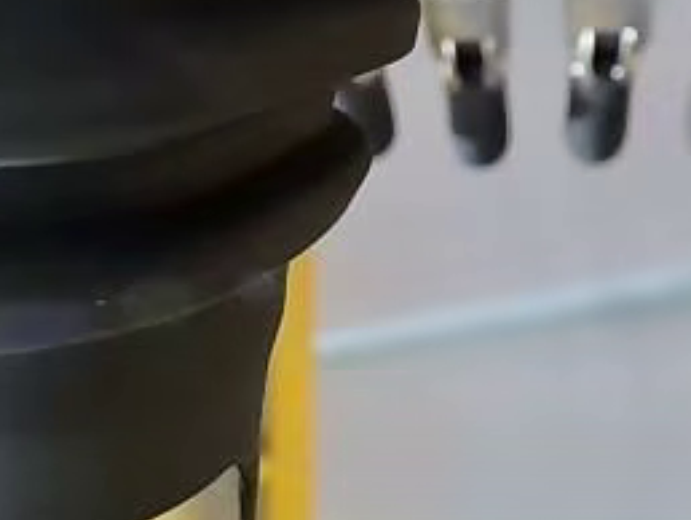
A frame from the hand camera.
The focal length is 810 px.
Query: What's the range from the camera to the surface at (164,475)?
Result: Roughly 8cm from the viewpoint.
Query: How far is the surface at (84,124) to the surface at (38,392)?
Result: Close to 3cm.
Query: does the surface at (196,314) exceed 4.8cm in distance from the camera
True or false?
Result: True.
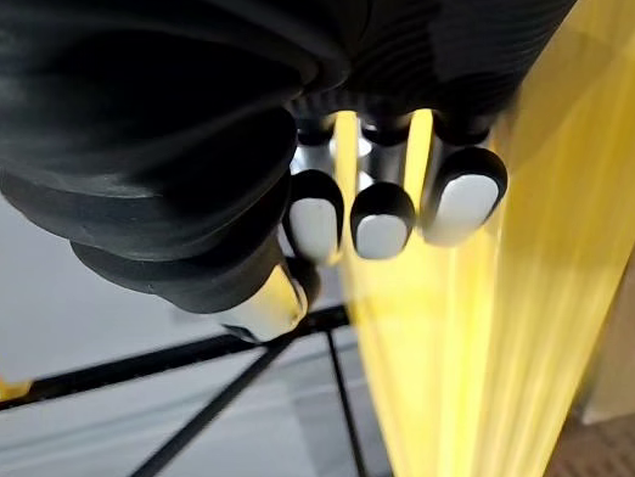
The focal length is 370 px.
Query: What's the range from the camera to the surface at (423,213)?
Result: Roughly 12cm from the viewpoint.
Query: How far is the surface at (423,52) to the surface at (86,223)?
Result: Close to 7cm.
Query: does the surface at (86,223) exceed 4cm in distance from the camera
True or false?
Result: True.
